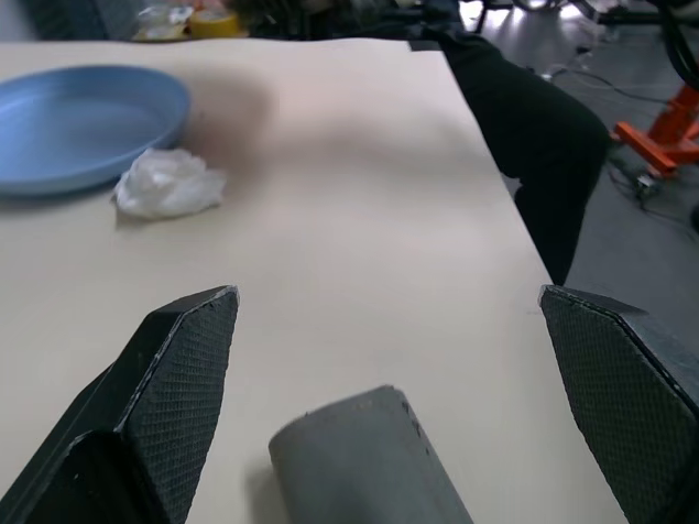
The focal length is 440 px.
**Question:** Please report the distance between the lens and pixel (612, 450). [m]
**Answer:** 0.075 m

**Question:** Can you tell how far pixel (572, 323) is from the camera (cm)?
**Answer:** 8.8 cm

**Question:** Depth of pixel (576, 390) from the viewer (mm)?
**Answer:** 88 mm

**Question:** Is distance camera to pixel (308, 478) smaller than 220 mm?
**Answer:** yes

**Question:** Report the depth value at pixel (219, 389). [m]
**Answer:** 0.088 m

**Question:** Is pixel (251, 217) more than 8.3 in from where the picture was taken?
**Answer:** yes

